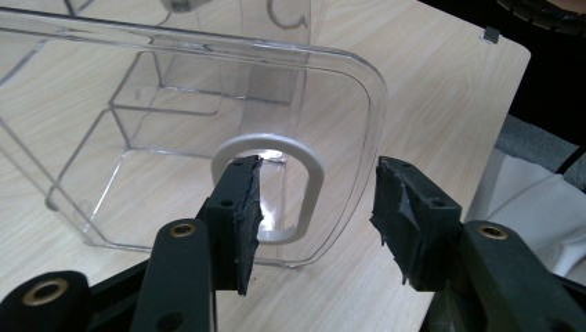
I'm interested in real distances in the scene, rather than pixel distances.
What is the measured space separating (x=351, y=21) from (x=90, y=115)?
0.337 m

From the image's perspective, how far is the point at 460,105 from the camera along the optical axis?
32.3cm

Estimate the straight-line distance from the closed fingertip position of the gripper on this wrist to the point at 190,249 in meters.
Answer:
0.060

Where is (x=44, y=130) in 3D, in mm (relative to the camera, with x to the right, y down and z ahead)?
(-189, -27, 227)

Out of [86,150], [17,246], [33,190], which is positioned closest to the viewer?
[17,246]

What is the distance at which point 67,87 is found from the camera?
258mm

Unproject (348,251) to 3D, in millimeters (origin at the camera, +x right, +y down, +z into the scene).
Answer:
(38, 57, 202)

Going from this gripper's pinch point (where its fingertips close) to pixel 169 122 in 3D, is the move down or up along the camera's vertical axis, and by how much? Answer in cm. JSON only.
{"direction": "up", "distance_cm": 4.4}

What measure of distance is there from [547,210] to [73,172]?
0.456 meters

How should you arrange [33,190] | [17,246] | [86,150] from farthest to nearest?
[86,150]
[33,190]
[17,246]

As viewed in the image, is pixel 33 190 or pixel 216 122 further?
pixel 216 122

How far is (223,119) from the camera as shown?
0.858 ft

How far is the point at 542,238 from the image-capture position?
309 mm

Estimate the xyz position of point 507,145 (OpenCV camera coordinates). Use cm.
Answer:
(93.8, -8.9, 130.0)

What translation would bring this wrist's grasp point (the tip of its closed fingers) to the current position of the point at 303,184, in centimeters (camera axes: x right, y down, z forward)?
(-0.2, 0.7, 11.7)

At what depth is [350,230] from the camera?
212 mm

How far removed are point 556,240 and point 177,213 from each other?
36.8 cm

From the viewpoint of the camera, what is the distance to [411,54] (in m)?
0.376

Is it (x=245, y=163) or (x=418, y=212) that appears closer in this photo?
(x=418, y=212)

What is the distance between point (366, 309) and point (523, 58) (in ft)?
1.420

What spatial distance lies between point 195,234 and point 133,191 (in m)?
0.163

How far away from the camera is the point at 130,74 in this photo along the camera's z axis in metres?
0.281

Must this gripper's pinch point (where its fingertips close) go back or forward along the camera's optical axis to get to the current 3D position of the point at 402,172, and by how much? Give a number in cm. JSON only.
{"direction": "back", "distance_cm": 1.9}

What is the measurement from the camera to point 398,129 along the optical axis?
11.25 inches

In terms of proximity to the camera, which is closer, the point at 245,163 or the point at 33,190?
the point at 245,163

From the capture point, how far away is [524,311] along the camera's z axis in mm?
48

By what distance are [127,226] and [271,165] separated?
10.7cm
